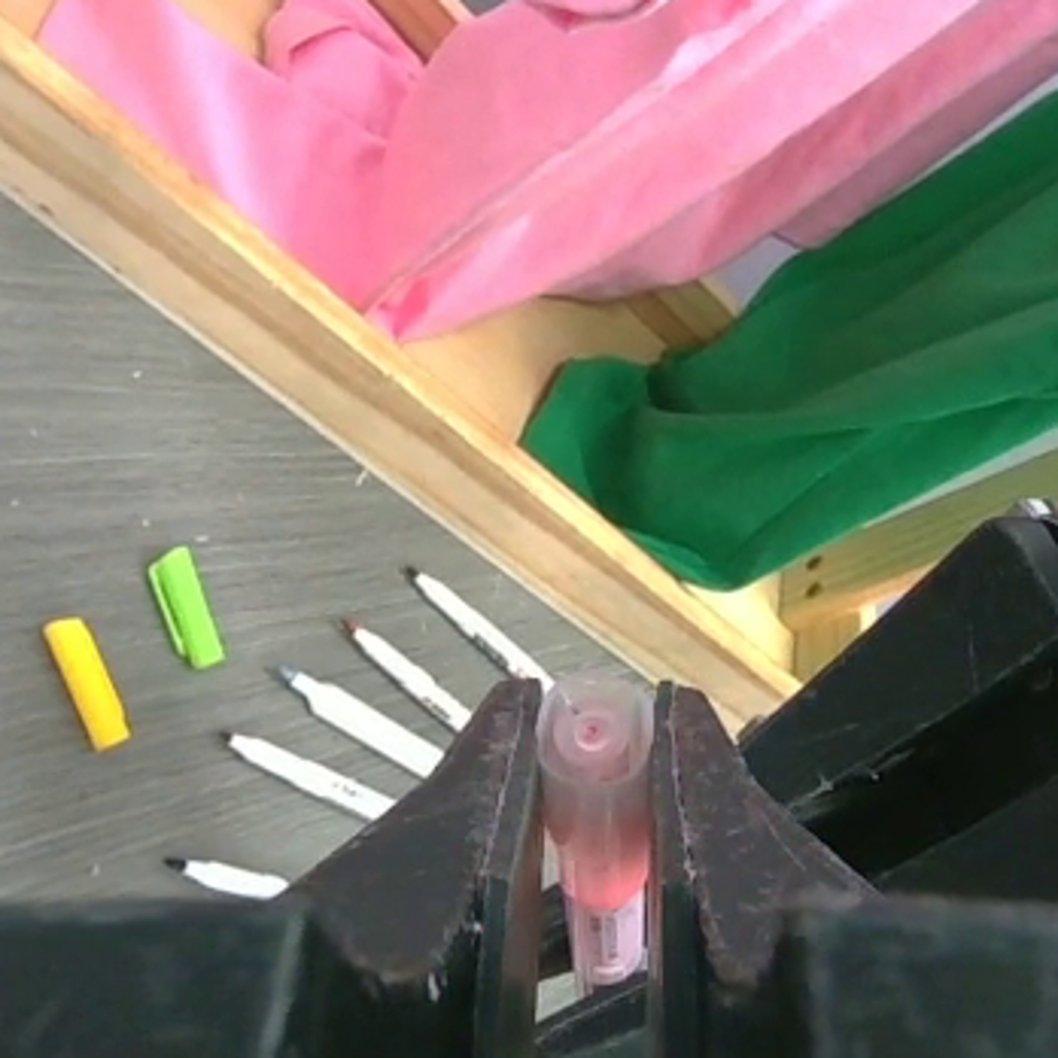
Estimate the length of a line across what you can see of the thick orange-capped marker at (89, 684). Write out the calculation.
Physical size: about 4.2 cm
Edge pixels: (62, 621), (115, 743)
Size in the image = sqrt((115 - 62)^2 + (743 - 621)^2) = 133 px
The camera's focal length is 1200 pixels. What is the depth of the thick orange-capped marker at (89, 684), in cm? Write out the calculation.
Distance from the camera = focal length * physical size / size in the image = 1200 * 4.2 / 133 = 37.9 cm
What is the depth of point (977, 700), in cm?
18.1
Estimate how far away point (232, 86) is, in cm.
46.4
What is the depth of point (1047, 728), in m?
0.185
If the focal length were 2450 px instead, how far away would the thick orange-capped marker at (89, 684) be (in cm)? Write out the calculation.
Distance from the camera = focal length * physical size / size in the image = 2450 * 4.2 / 133 = 77.4 cm
